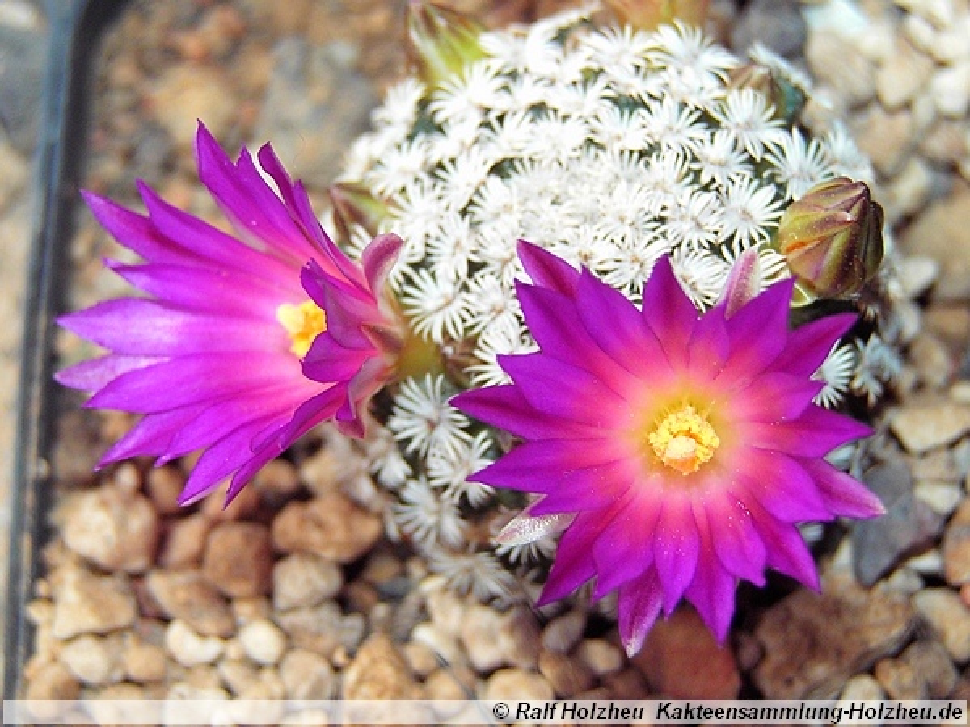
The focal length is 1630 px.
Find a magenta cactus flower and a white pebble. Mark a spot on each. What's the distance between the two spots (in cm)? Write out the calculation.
Magenta cactus flower: pixel (670, 440), depth ~ 11.1 cm
White pebble: pixel (191, 645), depth ~ 14.6 cm
Gap in the image plane ~ 4.4 cm
Depth gap = 14.6 - 11.1 = 3.5 cm
Total distance = sqrt(gap in the image plane**2 + depth gap**2) = sqrt(4.4**2 + 3.5**2) = 5.6 cm
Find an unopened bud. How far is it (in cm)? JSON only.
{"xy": [833, 238], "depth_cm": 11.6}
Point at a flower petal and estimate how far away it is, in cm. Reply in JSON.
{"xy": [518, 414], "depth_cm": 10.9}
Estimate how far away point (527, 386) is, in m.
0.107
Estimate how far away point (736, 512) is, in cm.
11.0
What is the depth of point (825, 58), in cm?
16.7
